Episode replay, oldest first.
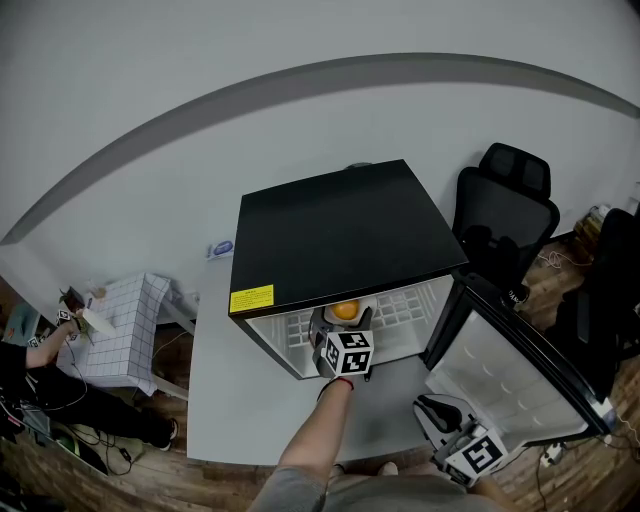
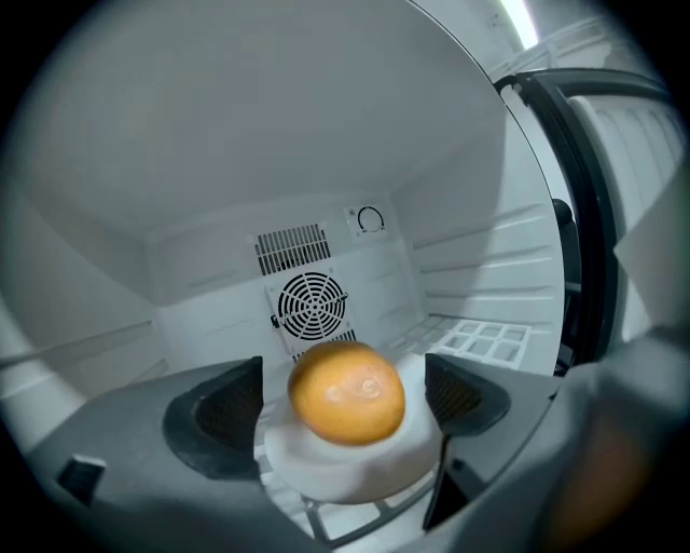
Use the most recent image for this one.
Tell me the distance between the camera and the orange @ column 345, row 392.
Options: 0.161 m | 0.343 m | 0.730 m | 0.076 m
0.076 m
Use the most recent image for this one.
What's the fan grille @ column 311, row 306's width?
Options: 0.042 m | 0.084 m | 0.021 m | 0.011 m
0.084 m
